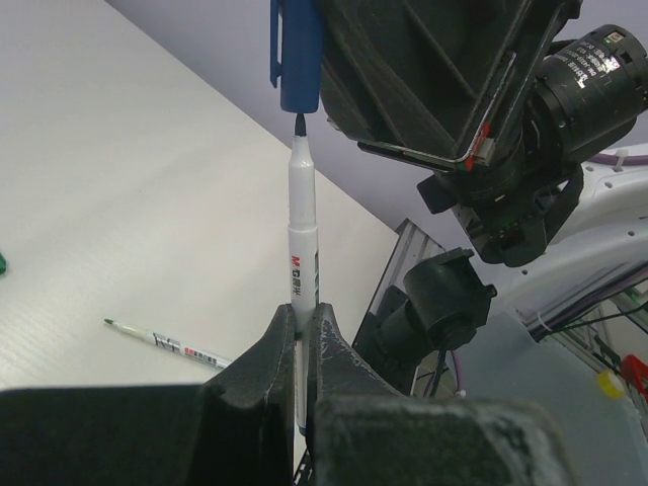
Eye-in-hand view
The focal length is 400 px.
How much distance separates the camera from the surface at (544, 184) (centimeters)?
25.7 cm, roughly.

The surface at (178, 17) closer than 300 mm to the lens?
No

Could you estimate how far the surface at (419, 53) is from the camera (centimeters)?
Roughly 13.1 cm from the viewpoint.

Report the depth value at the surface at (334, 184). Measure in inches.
I'd estimate 26.9 in.

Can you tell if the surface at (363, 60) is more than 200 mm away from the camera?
No

